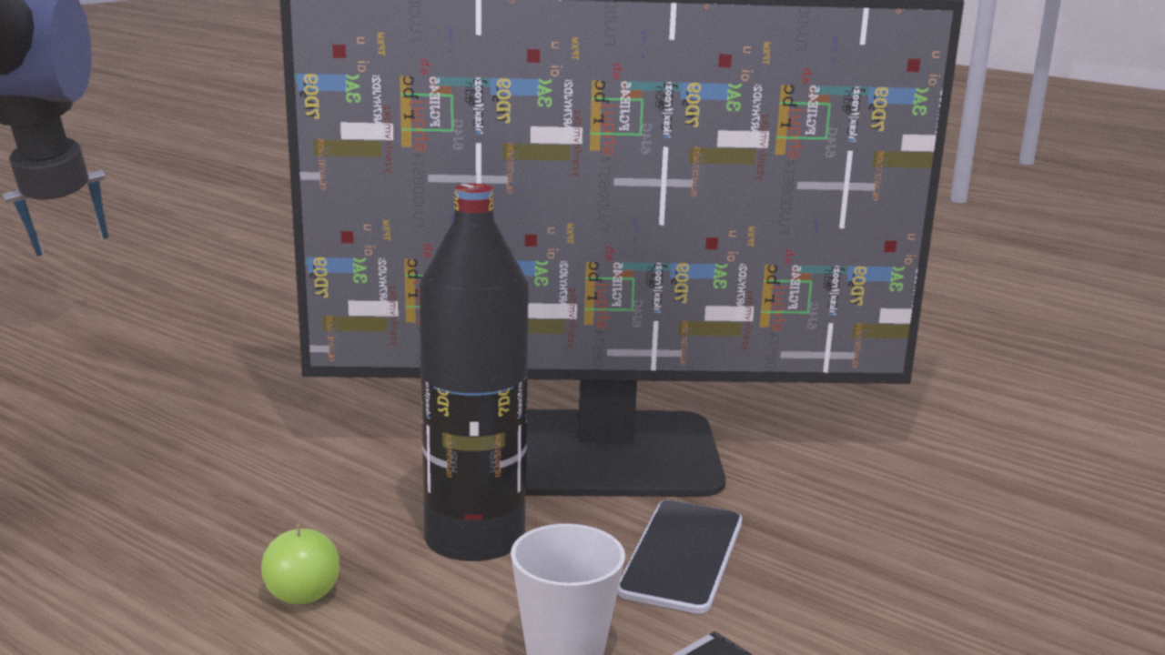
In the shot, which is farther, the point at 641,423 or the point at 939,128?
the point at 641,423

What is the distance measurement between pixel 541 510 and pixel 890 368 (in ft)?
1.209

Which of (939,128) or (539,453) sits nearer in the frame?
(939,128)

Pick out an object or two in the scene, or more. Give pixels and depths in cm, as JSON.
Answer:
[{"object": "bottle", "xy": [473, 386], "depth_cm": 96.2}, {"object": "phone", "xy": [681, 557], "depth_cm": 102.2}]

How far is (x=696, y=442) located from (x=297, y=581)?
1.469 feet

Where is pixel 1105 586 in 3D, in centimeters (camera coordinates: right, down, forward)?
(43.7, 21.6, 101.5)

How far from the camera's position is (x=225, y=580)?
38.73 inches

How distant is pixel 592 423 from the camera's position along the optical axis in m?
1.202

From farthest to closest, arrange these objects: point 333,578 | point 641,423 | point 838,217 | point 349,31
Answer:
point 641,423 > point 838,217 > point 349,31 > point 333,578

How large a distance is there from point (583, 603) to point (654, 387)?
533mm

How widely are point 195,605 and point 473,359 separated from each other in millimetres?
290

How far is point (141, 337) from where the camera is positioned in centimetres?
145.7

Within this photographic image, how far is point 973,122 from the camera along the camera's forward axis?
209.2 centimetres

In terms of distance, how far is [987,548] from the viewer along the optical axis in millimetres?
1066

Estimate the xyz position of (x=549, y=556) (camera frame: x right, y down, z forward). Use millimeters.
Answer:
(-25, 173, 917)

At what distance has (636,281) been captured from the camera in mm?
1138

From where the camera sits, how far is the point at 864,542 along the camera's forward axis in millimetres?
1068

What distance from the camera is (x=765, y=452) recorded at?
1224 millimetres
